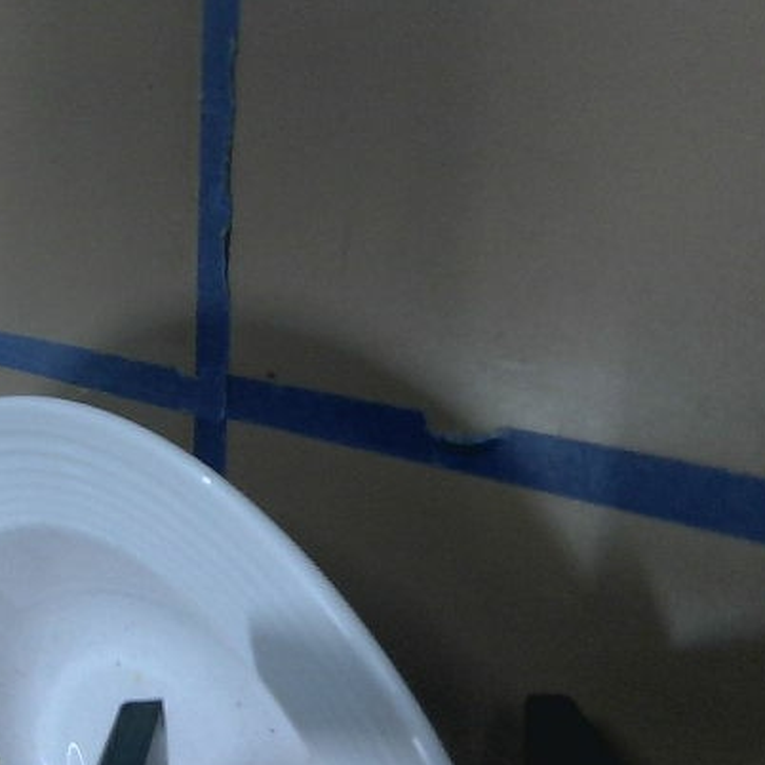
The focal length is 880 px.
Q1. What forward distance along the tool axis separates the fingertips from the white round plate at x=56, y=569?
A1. The white round plate at x=56, y=569 is 4.6 centimetres ahead.

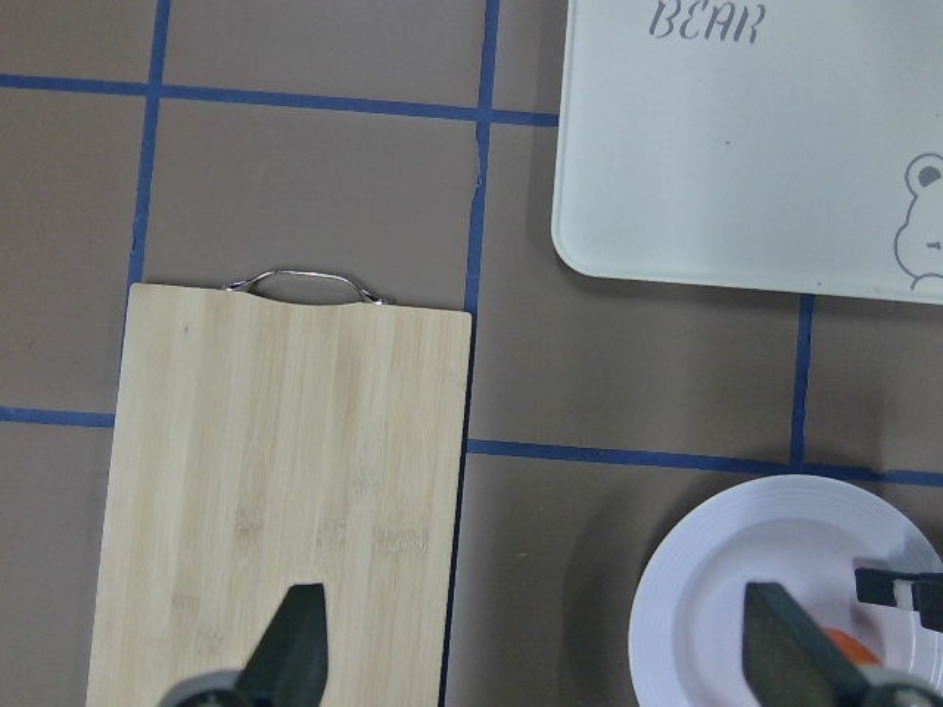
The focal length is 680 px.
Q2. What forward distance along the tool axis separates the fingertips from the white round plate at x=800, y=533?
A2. The white round plate at x=800, y=533 is 29.8 centimetres ahead.

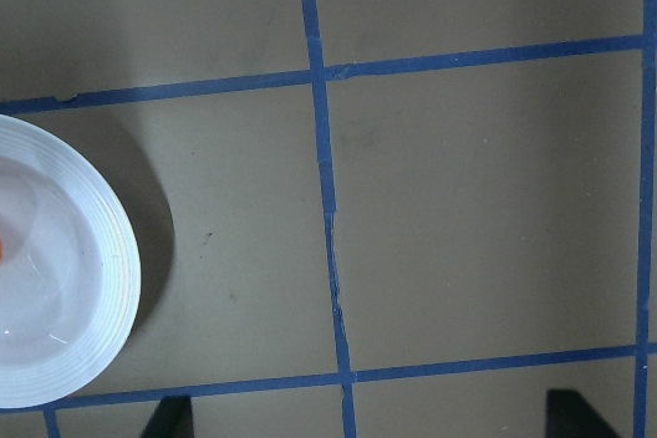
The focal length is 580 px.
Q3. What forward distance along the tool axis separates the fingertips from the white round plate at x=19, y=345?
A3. The white round plate at x=19, y=345 is 27.4 centimetres ahead.

